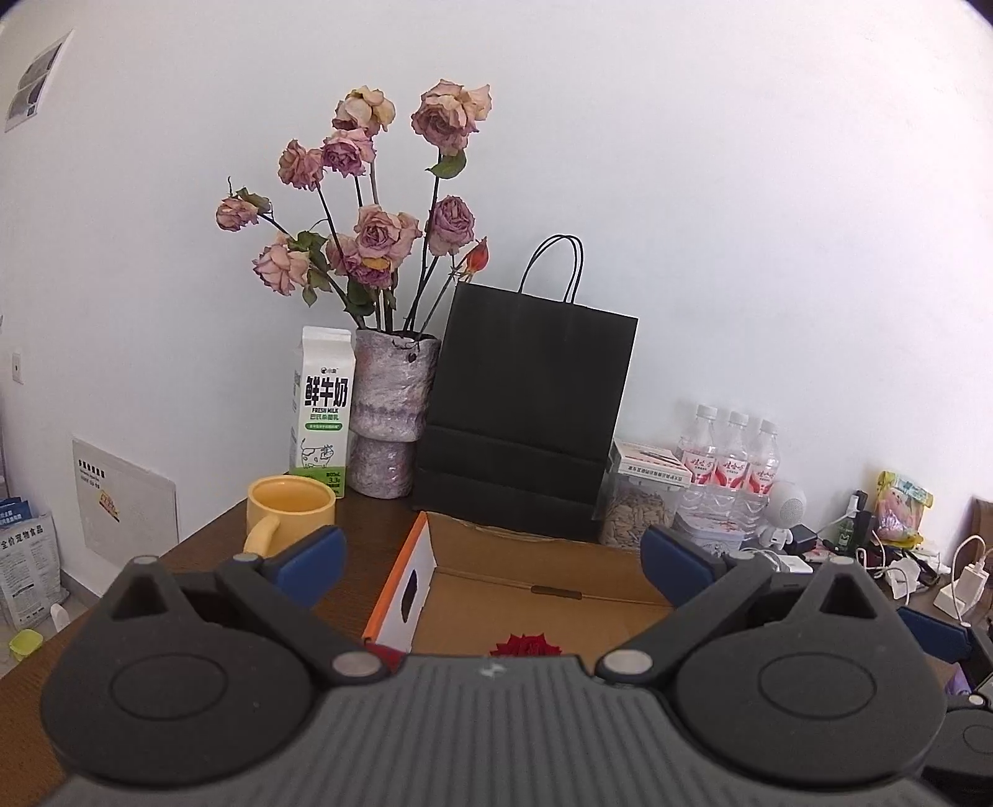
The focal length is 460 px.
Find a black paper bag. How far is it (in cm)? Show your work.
Pixel: (529, 382)
Endpoints: (438, 364), (620, 397)
Size in the image = √((620 - 438)² + (397 - 364)²) = 185 px
True size ≈ 24.8 cm
Depth = focal length × true size / size in the image = 460 × 24.8 / 185 = 61.7 cm
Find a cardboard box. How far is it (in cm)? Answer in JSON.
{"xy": [463, 586], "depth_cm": 47.6}
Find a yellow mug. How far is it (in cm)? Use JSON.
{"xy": [301, 514], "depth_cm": 40.7}
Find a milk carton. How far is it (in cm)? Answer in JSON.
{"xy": [322, 382], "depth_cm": 57.4}
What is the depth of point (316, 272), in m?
0.557
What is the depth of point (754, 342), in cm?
68.0
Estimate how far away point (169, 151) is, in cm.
69.6
